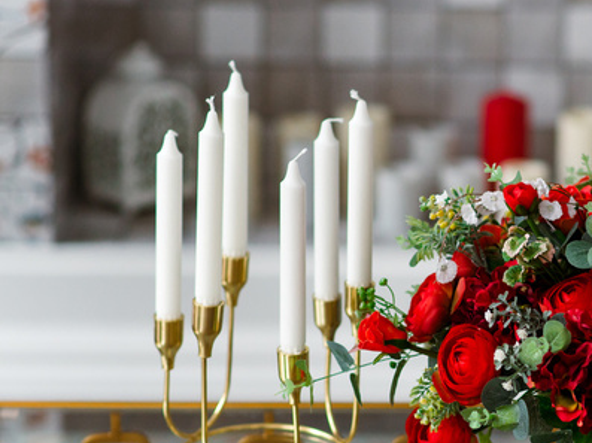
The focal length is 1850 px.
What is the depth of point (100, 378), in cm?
262.4
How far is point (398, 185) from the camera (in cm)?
268.0
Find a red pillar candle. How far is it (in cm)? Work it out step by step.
Pixel: (504, 129)
Opposite edges: (501, 163), (507, 93)
Span in the image = √((507 − 501)² + (163 − 93)²) = 70 px
Actual span ≈ 10.5 cm
Depth = focal length × actual span ÷ span in the image = 1850 × 10.5 ÷ 70 = 277.5 cm
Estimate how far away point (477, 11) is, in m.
2.952
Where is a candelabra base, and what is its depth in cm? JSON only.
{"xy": [261, 440], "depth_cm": 170.0}
